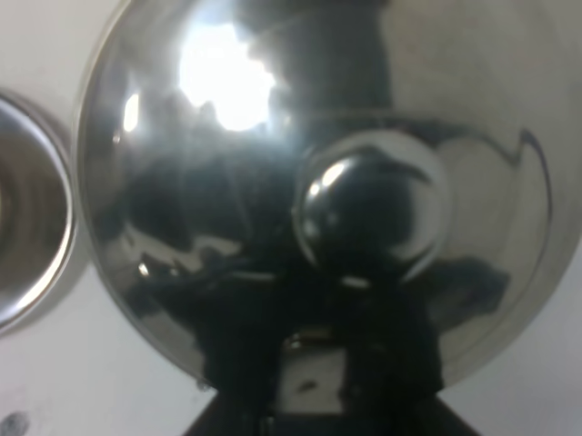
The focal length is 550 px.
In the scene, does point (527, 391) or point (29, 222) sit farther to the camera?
point (527, 391)

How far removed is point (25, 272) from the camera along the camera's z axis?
201 mm

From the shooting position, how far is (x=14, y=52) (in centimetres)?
20.4

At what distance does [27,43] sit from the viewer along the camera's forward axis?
206mm

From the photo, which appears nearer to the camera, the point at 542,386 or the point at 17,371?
the point at 17,371

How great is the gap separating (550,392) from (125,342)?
0.208m

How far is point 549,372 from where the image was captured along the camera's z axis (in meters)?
0.277

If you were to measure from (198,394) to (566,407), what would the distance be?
187 millimetres

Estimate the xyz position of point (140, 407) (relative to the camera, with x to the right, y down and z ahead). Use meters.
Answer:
(-0.059, 0.074, 0.219)

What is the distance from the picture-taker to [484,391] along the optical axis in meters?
0.265

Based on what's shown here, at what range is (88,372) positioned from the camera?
8.43 inches

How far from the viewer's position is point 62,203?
7.99 inches

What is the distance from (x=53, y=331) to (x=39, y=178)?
59 millimetres

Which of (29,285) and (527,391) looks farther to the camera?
(527,391)

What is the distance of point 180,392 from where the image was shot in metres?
0.223

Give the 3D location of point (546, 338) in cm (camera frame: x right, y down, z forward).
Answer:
(12.9, 5.9, 27.7)

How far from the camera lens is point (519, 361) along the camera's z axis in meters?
0.272

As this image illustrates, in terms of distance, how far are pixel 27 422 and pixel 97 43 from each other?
0.146 metres

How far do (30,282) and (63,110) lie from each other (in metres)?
0.065

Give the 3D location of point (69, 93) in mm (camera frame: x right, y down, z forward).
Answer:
(-83, -48, 209)

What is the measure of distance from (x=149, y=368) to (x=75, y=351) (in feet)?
0.094
